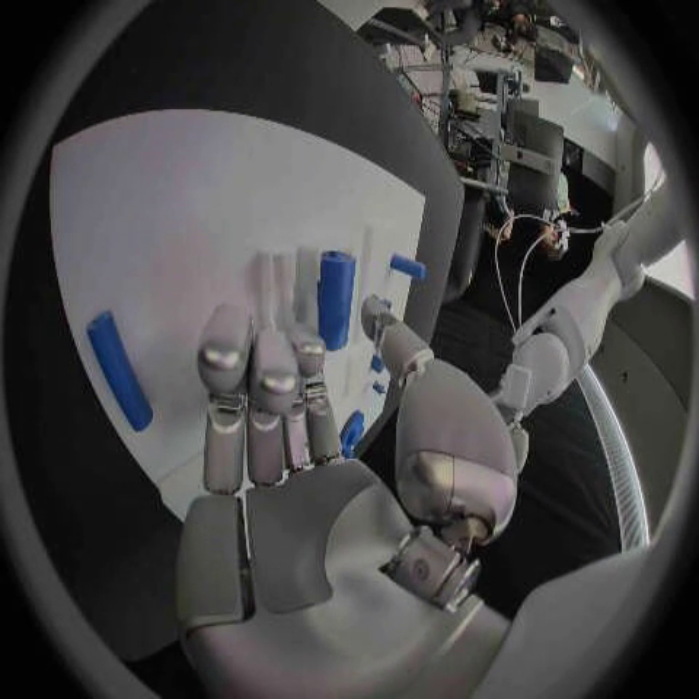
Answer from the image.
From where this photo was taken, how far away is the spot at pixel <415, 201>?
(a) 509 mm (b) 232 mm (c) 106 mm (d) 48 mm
(b) 232 mm
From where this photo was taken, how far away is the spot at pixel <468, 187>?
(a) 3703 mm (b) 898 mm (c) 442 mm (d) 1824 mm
(b) 898 mm
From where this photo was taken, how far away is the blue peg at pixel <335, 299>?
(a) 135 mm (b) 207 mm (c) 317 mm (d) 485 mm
(a) 135 mm
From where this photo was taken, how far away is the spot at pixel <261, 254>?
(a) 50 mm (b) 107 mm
(b) 107 mm
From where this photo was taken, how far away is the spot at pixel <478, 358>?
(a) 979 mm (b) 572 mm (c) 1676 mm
(c) 1676 mm
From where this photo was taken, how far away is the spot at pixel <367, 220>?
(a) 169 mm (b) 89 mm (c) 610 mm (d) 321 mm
(a) 169 mm
